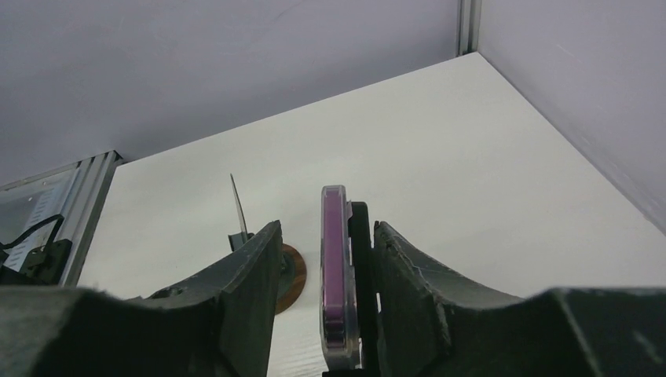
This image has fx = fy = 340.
[request] Pulled directly away from the camera, would the brown disc seen at (287, 298) lead the way ahead of the phone seen at (341, 347)?
[reply] Yes.
[request] Which of the brown disc seen at (287, 298) or the phone seen at (341, 347) could the wrist camera touch with a longer straight move?
[reply] The brown disc.
[request] After mirroring the image left-to-right, on which side of the gripper, right or left, would the brown disc seen at (287, 298) sit?
[reply] Right.
